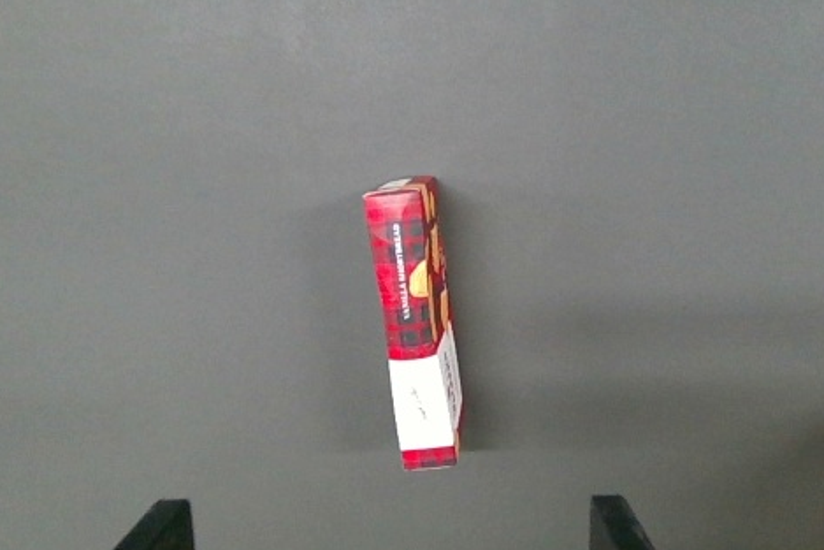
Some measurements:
How far forward is the box at pixel column 406, row 243, measured from the fingertips along where the gripper points, in inches?
Answer: 12.3 inches
is it lined up with the box at pixel column 406, row 243 within 0.6 inches or not
Answer: no
